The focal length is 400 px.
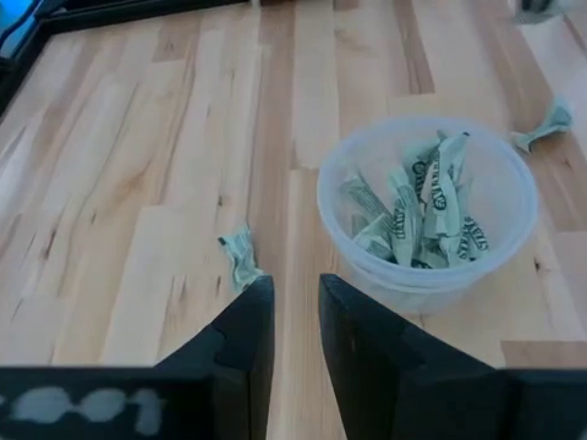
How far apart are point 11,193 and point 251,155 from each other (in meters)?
0.246

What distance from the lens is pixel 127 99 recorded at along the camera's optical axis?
0.434 metres

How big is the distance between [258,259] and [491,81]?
0.264m

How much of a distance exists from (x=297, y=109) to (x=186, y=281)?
19.7 centimetres

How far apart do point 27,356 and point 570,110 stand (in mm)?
464

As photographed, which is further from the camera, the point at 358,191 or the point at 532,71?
the point at 532,71

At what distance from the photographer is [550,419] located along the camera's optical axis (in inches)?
1.52

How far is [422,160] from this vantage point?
23.0 centimetres

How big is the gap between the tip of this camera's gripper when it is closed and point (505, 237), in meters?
0.135

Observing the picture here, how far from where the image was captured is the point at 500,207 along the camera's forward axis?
21.7 centimetres

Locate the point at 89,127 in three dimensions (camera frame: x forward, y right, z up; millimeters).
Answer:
(415, -222, 101)

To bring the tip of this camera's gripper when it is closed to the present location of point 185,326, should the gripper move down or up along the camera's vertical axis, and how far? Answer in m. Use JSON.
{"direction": "down", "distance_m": 0.055}

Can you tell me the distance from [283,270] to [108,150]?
23.2 centimetres

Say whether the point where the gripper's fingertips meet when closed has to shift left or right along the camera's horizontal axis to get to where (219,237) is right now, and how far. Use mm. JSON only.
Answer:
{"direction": "left", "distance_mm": 59}

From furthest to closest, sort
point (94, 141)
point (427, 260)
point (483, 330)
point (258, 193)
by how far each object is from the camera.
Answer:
point (94, 141)
point (258, 193)
point (483, 330)
point (427, 260)

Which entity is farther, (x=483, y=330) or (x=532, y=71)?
(x=532, y=71)

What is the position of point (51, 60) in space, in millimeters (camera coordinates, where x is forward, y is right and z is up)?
(509, -326, 216)

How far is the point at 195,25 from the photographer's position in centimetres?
50.4

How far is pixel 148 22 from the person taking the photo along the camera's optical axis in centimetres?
52.7

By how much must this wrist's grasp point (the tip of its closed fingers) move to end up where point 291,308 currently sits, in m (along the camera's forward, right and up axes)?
(0.162, -0.003, -0.040)

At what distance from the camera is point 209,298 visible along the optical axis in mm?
283

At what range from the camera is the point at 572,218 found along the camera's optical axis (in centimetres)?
28.3

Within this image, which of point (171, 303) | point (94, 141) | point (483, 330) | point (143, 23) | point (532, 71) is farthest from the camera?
point (143, 23)

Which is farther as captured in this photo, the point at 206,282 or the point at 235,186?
the point at 235,186

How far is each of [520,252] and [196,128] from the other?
0.969 ft

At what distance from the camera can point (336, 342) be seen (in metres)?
0.087

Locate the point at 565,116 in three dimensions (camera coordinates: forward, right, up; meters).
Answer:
(0.327, 0.213, 0.081)
